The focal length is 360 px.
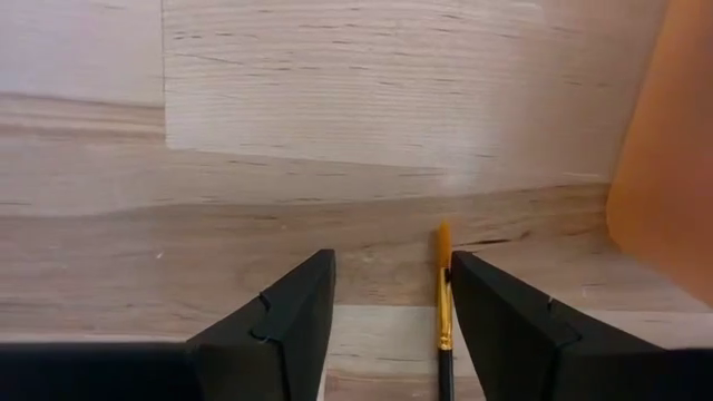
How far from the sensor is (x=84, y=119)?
0.303ft

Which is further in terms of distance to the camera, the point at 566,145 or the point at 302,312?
the point at 566,145

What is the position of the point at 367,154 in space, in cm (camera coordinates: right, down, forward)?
(0.2, -1.4, 10.3)

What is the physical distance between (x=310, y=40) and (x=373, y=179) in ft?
0.13

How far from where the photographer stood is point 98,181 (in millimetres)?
96

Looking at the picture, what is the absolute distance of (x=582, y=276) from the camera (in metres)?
0.12

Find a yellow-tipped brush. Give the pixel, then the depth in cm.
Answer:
[442,291], 11.5 cm

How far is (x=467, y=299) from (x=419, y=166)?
0.04 metres

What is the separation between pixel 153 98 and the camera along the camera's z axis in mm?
93

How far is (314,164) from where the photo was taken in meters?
0.10

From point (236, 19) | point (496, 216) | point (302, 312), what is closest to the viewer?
point (302, 312)

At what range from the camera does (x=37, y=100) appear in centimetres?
9.0

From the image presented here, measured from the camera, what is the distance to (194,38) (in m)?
0.09

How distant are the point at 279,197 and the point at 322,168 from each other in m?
0.01

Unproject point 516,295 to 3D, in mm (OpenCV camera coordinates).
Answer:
(32, 19, 73)

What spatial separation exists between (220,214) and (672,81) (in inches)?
5.22

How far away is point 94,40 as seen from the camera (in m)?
0.09

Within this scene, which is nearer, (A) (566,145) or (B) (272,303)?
(B) (272,303)
